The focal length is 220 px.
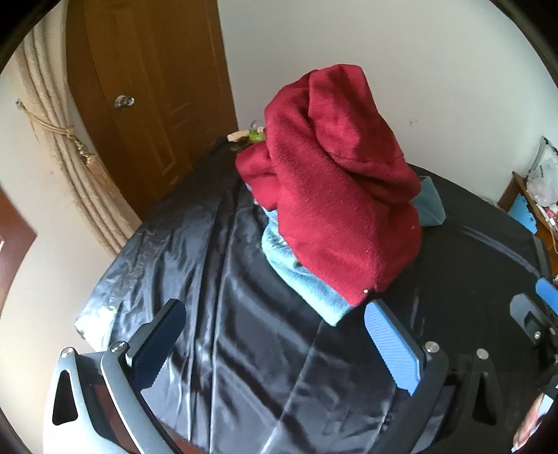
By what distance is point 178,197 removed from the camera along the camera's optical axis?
46.0 cm

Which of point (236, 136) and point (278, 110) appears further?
point (236, 136)

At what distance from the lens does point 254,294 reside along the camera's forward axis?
0.300m

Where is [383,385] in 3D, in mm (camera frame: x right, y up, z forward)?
(136, -188, 197)

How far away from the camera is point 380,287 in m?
0.235

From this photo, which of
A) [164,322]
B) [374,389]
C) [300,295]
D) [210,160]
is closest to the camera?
[164,322]

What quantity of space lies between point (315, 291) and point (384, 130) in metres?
0.232

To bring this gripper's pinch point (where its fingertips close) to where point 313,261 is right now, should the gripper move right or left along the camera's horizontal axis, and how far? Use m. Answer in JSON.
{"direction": "right", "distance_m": 0.045}

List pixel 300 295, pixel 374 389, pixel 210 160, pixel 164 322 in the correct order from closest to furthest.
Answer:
pixel 164 322 < pixel 374 389 < pixel 300 295 < pixel 210 160

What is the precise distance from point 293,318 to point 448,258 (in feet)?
0.997

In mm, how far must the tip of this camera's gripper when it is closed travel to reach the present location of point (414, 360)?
90

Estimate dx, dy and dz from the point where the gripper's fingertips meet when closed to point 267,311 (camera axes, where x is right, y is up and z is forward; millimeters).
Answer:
(-11, -68, 152)

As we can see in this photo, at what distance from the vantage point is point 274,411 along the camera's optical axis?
7.69 inches

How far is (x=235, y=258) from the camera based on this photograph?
13.41 inches

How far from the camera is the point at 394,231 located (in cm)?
24.6

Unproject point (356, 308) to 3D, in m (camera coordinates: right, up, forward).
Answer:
(0.113, -0.101, 0.275)

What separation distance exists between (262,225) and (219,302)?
15.6 cm

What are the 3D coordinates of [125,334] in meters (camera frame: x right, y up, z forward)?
(-0.248, -0.161, 0.262)

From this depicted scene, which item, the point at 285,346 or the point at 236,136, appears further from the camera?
the point at 236,136

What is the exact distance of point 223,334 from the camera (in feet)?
0.867

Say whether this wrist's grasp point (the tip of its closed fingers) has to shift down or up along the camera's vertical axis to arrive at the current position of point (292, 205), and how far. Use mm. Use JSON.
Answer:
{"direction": "up", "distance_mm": 68}

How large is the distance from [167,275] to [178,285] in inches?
1.24

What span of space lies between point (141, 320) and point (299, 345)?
0.249 metres

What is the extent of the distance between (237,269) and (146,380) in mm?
269

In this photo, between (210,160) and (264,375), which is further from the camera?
(210,160)

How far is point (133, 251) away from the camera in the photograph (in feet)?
1.208

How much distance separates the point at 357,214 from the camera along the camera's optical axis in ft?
0.719
